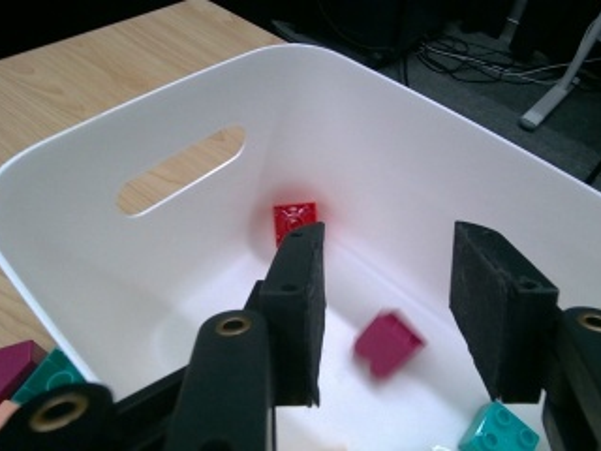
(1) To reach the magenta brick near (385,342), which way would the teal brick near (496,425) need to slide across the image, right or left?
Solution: Left.
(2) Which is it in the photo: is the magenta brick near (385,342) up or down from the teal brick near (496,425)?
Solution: Up.
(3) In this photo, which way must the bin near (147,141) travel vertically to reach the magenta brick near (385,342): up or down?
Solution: Down.
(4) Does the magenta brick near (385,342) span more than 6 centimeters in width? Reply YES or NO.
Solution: NO.
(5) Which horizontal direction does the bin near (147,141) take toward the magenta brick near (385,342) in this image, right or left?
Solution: Right.
